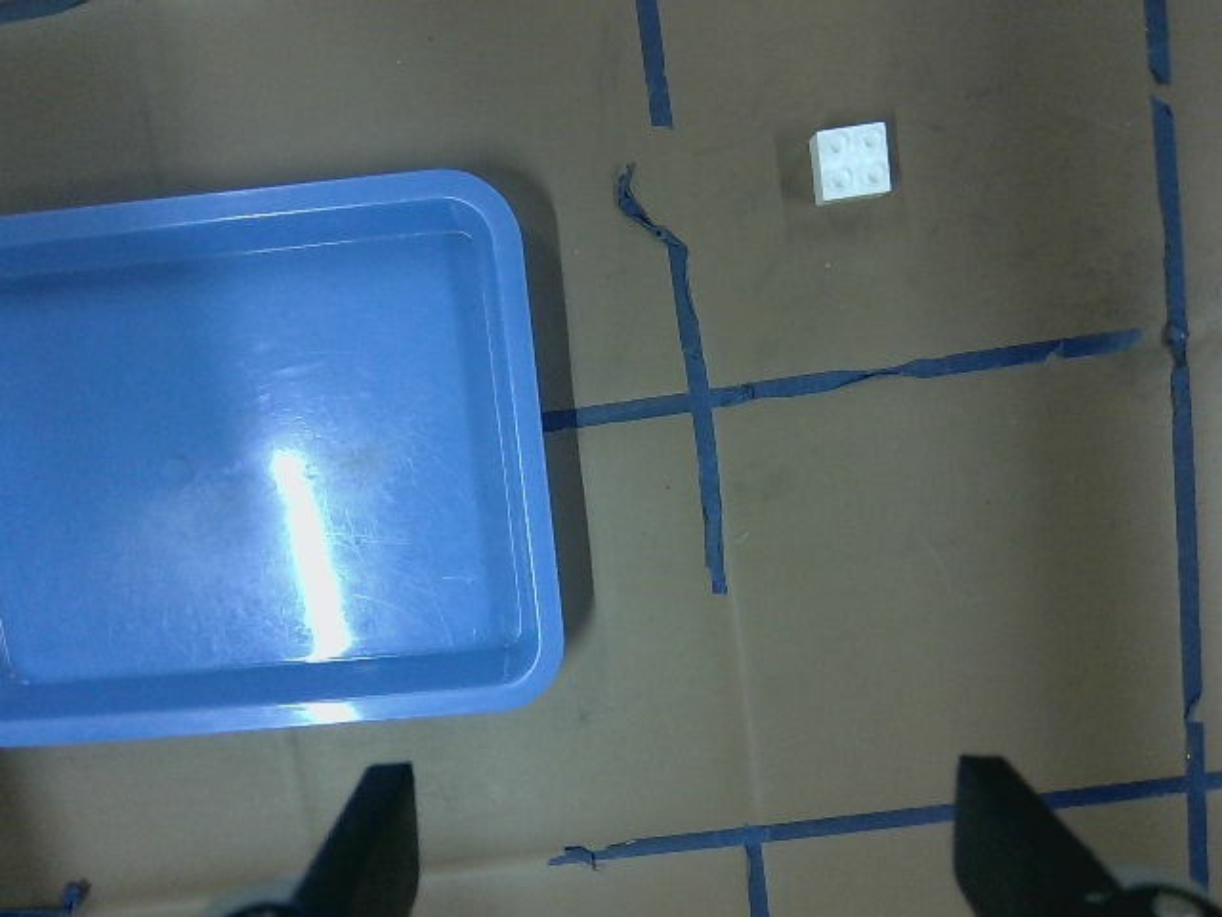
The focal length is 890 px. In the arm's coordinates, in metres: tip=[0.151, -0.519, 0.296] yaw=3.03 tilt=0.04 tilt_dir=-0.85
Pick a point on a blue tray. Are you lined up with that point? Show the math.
Blue tray: at (277, 516)
Spot straight below the gripper: (659, 522)
Gap right in the image ≈ -0.200 m
Gap up in the image ≈ 0.007 m
Image right, in the arm's axes = (cos(yaw), sin(yaw)) = (cos(3.03), sin(3.03)) = (-0.994, 0.111)
Image up, in the arm's axes = (-sin(yaw), cos(yaw)) = (-0.111, -0.994)
Move = gap right * image right + gap up * image up = -0.200 * (-0.994, 0.111) + 0.007 * (-0.111, -0.994) = (0.198, -0.029) m
New position = tip + move = (0.151, -0.519) + (0.198, -0.029) = (0.349, -0.548) m
Distance to move = sqrt(0.198^2 + (-0.029)^2) = 0.200 m
Lined up (within 0.02 m)? 0.200 >= 0.02, so no
